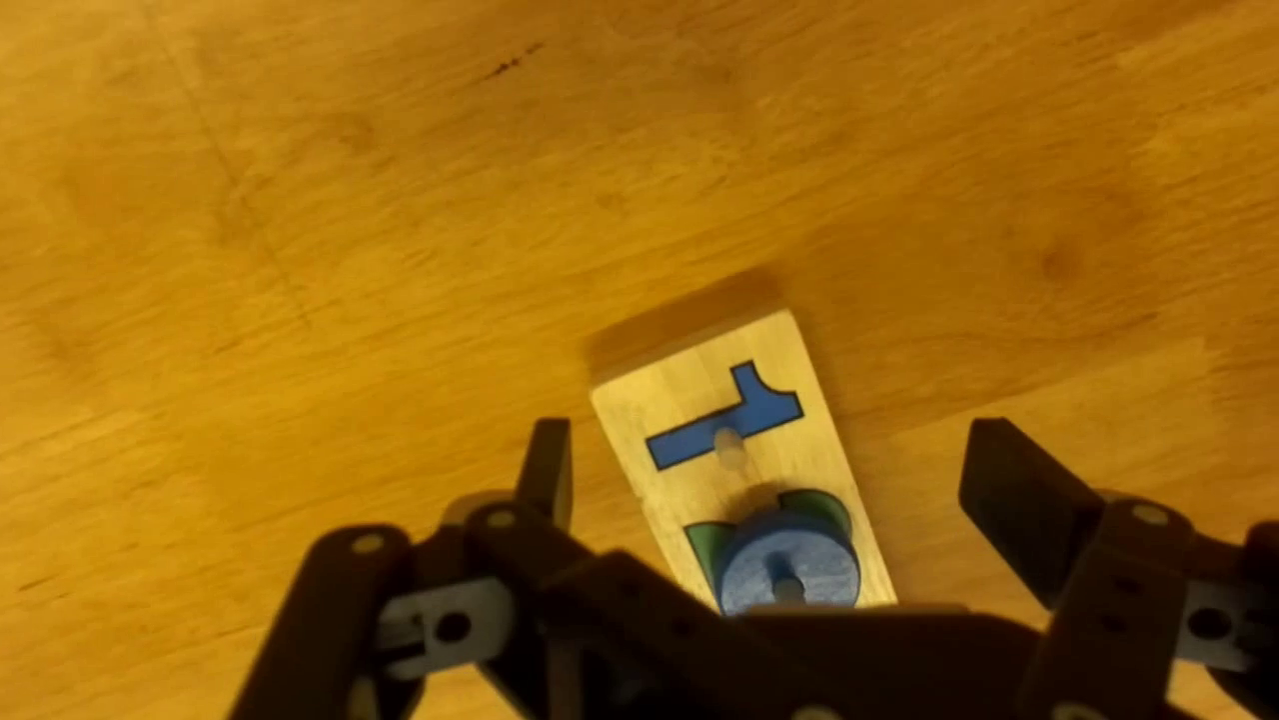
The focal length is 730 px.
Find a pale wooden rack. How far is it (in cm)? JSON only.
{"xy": [818, 451], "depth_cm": 19.0}
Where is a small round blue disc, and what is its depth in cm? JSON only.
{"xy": [804, 554], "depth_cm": 18.6}
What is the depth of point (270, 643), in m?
0.09
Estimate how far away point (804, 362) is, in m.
0.18
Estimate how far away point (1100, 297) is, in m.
0.19
